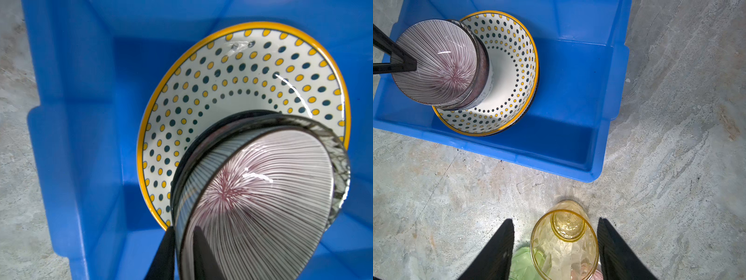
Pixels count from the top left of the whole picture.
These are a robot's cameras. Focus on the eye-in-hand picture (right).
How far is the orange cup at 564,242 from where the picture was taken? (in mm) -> 276
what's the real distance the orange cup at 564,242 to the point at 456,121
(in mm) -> 272
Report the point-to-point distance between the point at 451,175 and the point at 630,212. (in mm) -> 344
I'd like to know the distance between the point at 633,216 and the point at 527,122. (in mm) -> 239
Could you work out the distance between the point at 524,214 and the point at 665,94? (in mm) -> 321
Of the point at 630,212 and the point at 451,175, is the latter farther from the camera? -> yes
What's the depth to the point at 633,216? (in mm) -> 268
